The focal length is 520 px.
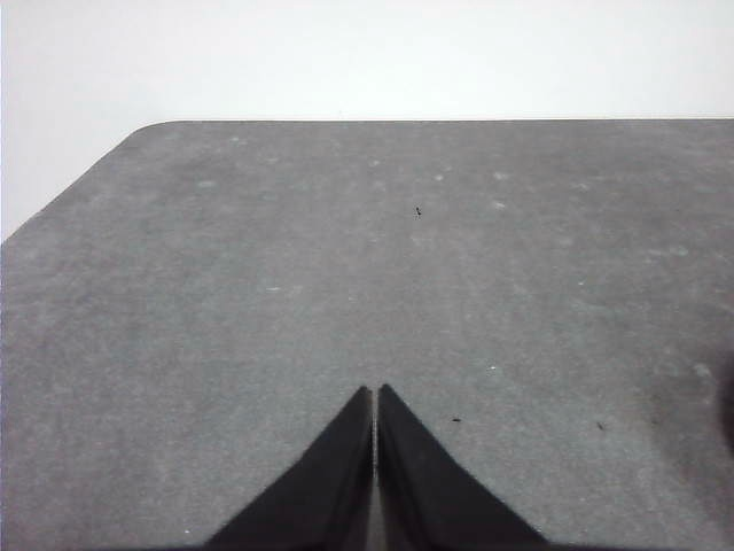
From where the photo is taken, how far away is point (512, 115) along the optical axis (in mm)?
706

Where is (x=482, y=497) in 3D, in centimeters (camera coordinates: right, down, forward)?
(1.6, 3.2, 7.6)

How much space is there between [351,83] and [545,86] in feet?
0.83

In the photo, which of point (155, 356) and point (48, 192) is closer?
point (155, 356)

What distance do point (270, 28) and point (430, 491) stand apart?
2.190ft

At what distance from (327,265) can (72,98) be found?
50.4 centimetres

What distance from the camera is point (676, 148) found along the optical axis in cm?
61.2

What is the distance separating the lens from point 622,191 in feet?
1.69

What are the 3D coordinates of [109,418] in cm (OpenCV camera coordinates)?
(-13.7, 7.3, 26.9)

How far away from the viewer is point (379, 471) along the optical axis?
0.11 metres

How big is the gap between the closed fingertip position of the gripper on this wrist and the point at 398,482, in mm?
37

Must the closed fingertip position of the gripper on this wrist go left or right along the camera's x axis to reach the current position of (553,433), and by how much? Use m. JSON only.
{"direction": "right", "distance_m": 0.088}

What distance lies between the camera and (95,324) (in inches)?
13.18

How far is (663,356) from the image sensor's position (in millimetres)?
312

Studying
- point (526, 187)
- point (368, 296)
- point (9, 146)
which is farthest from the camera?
point (9, 146)

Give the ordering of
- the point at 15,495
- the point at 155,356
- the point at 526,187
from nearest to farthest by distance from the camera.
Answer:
1. the point at 15,495
2. the point at 155,356
3. the point at 526,187

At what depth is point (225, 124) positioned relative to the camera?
693 millimetres

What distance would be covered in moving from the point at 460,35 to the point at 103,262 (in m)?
0.49

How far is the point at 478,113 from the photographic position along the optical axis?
2.305 feet

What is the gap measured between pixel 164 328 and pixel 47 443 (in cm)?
9.4

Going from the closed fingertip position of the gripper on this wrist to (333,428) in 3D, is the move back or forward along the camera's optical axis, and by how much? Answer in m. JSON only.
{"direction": "back", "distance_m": 0.024}

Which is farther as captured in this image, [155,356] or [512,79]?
[512,79]

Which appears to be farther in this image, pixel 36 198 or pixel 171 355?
pixel 36 198

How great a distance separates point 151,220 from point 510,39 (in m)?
0.48

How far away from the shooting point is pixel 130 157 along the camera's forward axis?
591mm

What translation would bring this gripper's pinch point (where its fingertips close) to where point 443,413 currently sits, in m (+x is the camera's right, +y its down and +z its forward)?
(0.034, 0.043, 0.150)

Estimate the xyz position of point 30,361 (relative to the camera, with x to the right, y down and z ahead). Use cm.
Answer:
(-20.2, 5.0, 30.6)
